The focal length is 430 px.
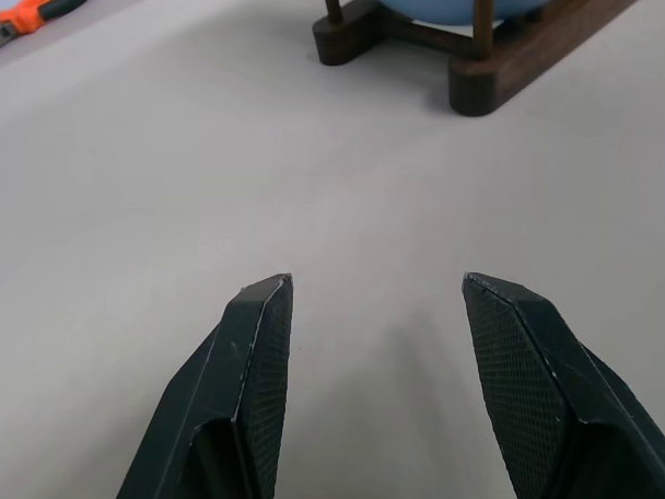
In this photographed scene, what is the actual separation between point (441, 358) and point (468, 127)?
10.9 cm

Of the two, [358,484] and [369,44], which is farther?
[369,44]

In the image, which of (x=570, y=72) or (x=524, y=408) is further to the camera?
(x=570, y=72)

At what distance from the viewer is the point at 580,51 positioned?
202 millimetres

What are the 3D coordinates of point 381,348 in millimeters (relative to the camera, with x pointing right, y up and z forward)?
(13, -27, 119)

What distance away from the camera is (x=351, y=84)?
22.5cm

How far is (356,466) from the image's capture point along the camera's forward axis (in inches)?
3.81

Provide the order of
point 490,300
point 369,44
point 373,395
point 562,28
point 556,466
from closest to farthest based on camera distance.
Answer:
point 556,466
point 490,300
point 373,395
point 562,28
point 369,44

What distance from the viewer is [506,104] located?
0.186 metres

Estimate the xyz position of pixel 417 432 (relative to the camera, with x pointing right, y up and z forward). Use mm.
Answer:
(20, -43, 101)

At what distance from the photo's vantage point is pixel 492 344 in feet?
0.286

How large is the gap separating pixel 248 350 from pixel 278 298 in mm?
25

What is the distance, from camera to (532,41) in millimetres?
183

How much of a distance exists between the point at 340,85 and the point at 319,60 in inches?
1.42

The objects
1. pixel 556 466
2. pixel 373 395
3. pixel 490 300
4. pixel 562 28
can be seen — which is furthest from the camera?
pixel 562 28

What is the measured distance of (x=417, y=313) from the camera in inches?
4.90

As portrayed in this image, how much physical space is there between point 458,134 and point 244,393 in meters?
0.151

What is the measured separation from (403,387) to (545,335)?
0.049 metres

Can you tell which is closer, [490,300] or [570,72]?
[490,300]

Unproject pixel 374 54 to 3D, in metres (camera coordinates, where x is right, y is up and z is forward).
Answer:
(0.024, 0.109, 0.242)

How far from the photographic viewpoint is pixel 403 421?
103 millimetres

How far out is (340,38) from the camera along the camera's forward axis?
0.760ft
